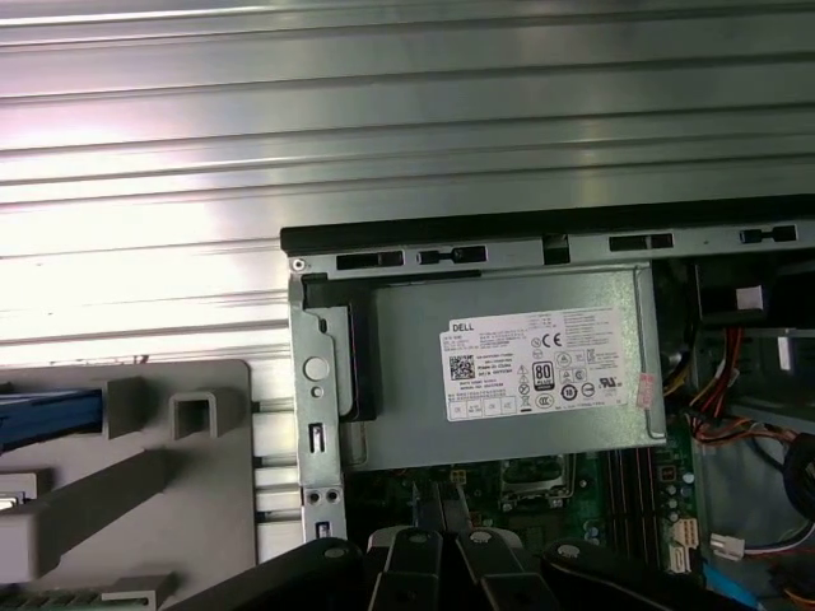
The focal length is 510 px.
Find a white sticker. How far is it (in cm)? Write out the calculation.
Location: (536, 362)
Edge pixels: (443, 371), (622, 355)
Span in pixels = √((622 − 443)² + (371 − 355)²) = 180 px
Real span ≈ 7.7 cm
Depth = focal length × real span / span in pixels = 510 × 7.7 / 180 = 21.8 cm
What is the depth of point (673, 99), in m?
0.386
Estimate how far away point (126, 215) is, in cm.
37.0
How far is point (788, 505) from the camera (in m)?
0.366
